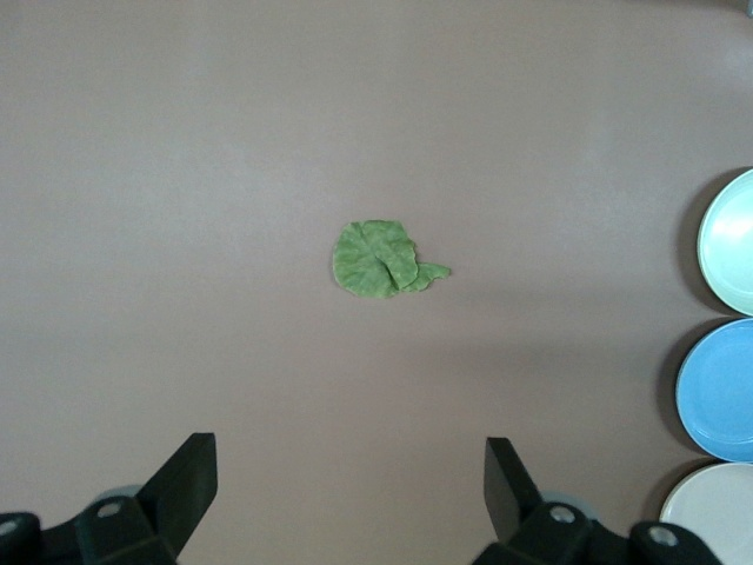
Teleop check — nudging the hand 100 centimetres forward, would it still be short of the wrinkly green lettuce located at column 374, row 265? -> No
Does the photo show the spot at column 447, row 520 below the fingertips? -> Yes
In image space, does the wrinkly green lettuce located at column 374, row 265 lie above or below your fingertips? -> Above
